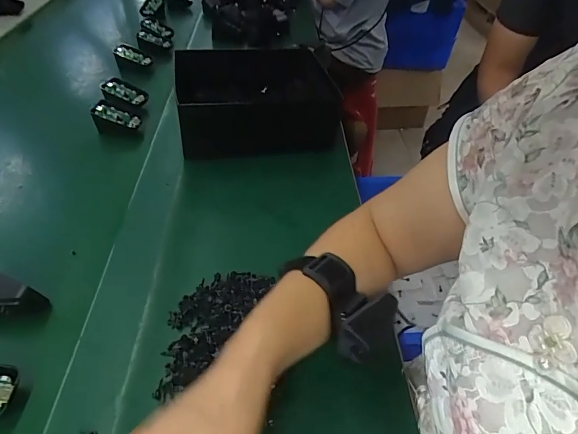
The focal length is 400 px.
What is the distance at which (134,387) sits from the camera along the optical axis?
332mm

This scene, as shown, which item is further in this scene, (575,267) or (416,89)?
(416,89)

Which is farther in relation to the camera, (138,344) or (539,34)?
(539,34)

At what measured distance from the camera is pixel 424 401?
340 mm

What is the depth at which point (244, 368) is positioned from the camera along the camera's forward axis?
0.783 ft

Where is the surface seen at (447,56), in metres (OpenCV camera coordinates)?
(0.672, -0.678, 1.676)

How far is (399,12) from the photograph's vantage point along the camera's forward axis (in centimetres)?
134.9

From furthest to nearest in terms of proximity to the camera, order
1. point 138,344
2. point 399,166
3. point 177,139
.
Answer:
point 399,166
point 177,139
point 138,344

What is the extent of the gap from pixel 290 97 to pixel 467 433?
2.024 feet

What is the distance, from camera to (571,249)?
0.616 feet

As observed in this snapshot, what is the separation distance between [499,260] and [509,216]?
2.5cm

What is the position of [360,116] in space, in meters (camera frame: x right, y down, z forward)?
(0.252, -0.353, 1.387)

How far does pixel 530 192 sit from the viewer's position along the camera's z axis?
21.2 cm

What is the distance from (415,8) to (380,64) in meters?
0.28

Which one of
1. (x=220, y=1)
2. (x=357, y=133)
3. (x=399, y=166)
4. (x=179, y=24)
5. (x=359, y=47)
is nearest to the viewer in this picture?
(x=220, y=1)

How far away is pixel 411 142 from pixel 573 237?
1.66 metres

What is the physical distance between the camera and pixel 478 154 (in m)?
0.26

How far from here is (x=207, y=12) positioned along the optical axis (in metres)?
0.92

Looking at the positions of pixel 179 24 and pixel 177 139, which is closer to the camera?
pixel 177 139

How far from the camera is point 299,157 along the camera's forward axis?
593 millimetres

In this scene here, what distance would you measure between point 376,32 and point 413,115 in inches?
30.30

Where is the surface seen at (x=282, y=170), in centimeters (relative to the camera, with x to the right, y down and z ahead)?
(-1.0, -7.0, 59.6)

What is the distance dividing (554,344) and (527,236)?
0.181ft
